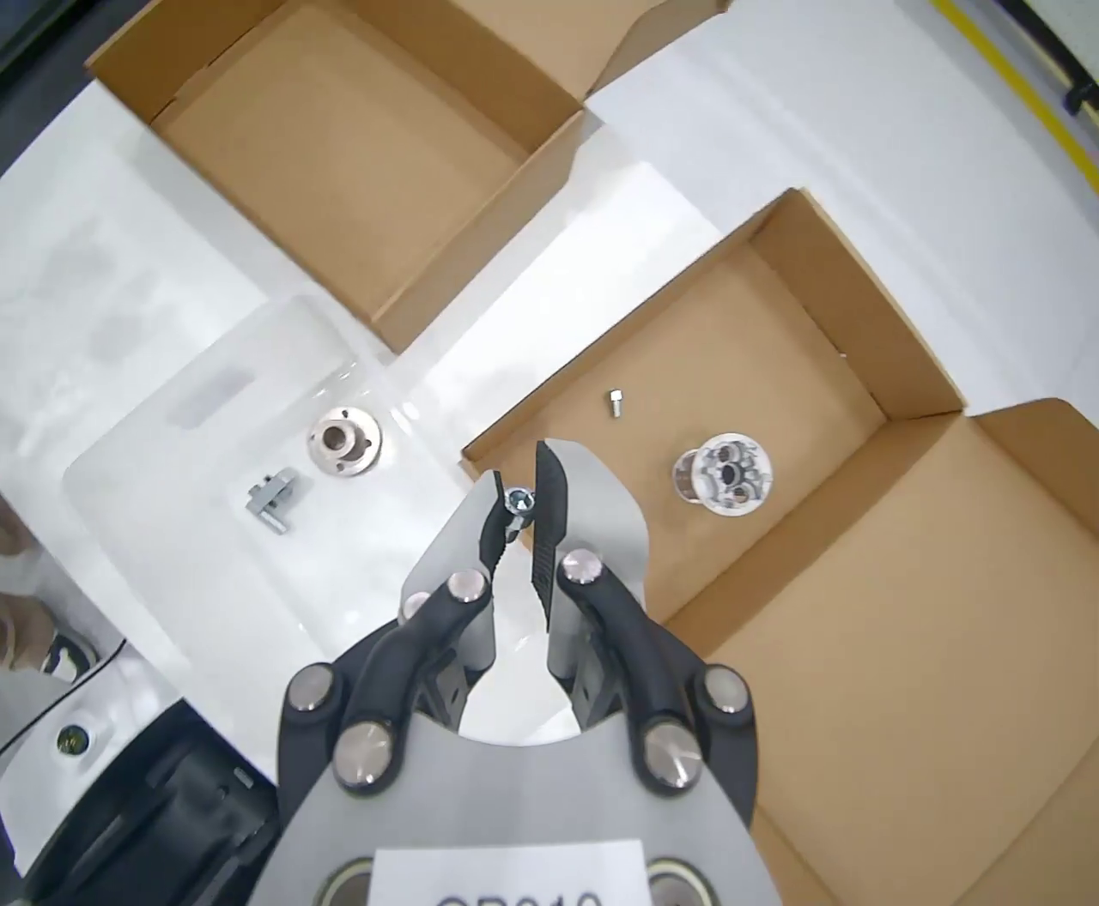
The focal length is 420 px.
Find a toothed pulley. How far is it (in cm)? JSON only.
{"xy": [724, 473], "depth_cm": 29.0}
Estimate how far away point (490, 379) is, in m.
0.338
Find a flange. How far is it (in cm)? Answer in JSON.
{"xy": [343, 441], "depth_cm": 32.6}
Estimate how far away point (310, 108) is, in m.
0.333
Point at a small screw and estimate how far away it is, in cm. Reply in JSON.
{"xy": [519, 500], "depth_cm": 12.0}
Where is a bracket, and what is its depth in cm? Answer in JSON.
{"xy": [275, 500], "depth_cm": 32.6}
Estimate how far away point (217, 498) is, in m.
0.325
